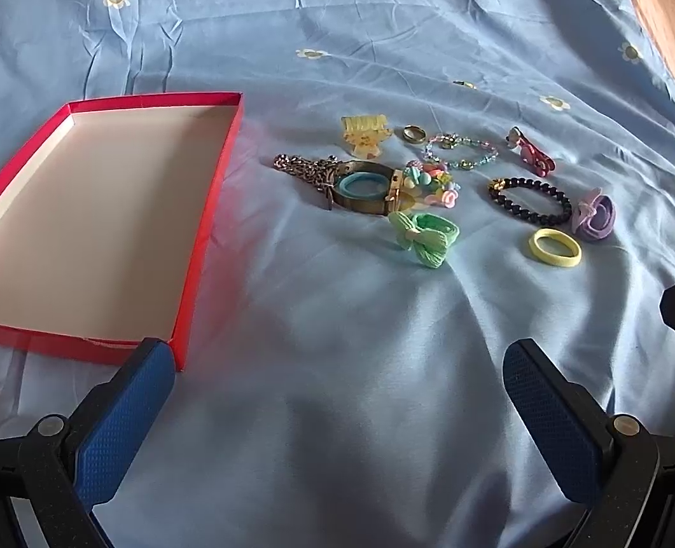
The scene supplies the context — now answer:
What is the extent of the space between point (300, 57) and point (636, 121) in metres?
0.531

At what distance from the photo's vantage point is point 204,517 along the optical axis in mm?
135

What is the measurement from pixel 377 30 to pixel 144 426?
0.584 metres

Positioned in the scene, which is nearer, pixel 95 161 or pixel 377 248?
pixel 377 248

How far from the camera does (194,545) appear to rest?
0.127 m

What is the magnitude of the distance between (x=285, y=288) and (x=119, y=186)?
0.183 metres

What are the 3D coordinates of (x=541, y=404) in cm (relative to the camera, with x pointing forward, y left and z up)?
(8.6, -5.1, -3.4)

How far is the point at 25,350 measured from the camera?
179 mm

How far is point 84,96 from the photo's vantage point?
422 mm

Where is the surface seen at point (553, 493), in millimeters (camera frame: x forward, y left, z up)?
(141, -98, -104)

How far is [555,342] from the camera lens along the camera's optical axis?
19.0cm

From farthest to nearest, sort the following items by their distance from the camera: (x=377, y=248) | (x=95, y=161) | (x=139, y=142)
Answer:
(x=139, y=142) → (x=95, y=161) → (x=377, y=248)

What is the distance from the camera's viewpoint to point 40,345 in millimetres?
166

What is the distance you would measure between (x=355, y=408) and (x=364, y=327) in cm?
4.4

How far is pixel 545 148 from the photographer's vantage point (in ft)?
1.108

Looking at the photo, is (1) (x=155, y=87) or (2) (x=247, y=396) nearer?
(2) (x=247, y=396)

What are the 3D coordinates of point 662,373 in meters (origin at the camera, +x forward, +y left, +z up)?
(0.179, -0.203, -0.070)

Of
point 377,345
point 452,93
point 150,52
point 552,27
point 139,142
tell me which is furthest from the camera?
point 552,27

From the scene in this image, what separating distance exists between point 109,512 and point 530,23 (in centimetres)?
81.0

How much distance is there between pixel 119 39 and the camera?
43.5 centimetres

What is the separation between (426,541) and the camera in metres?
0.132

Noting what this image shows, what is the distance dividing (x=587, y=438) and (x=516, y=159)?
0.318 metres

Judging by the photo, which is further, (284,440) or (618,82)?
(618,82)
